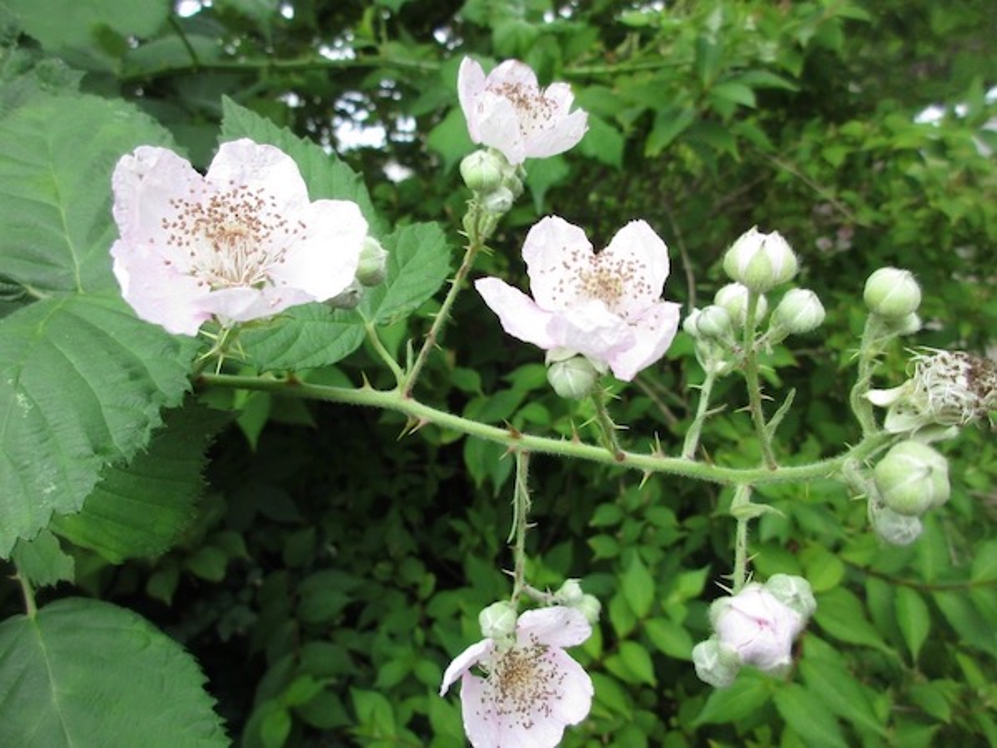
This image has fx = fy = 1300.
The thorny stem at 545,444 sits 0.149 meters from the camera.
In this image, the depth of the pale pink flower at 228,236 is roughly 0.145 meters.
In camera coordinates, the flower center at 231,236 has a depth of 0.145 meters.
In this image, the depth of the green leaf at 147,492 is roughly 0.163 meters.
